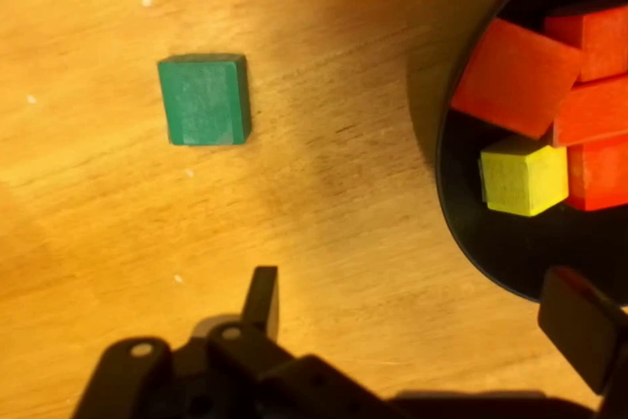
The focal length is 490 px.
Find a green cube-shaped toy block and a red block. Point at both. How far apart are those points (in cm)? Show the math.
Green cube-shaped toy block: at (201, 77), depth ~ 23.0 cm
Red block: at (522, 71), depth ~ 21.3 cm
Gap across the image ~ 14.4 cm
Depth gap = 23.0 - 21.3 = 1.7 cm
Total distance = sqrt(gap across the image**2 + depth gap**2) = sqrt(14.4**2 + 1.7**2) = 14.5 cm
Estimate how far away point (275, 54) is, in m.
0.25
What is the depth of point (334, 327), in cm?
33.4
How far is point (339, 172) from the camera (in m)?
0.28
